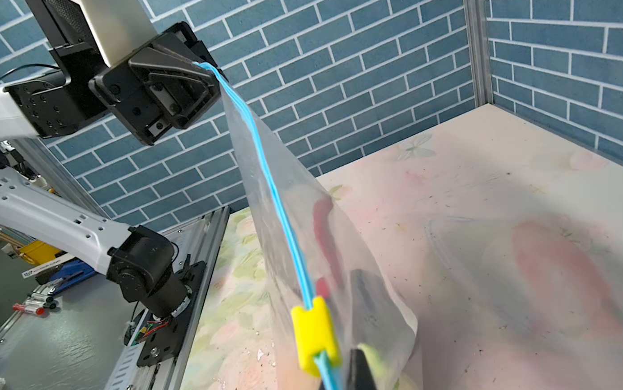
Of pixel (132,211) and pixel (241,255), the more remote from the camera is pixel (132,211).
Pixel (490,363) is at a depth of 29.3 centimetres.
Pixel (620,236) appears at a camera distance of 32.7 centimetres.
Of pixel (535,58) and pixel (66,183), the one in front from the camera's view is pixel (535,58).
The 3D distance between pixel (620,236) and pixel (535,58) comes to 36.6 centimetres.
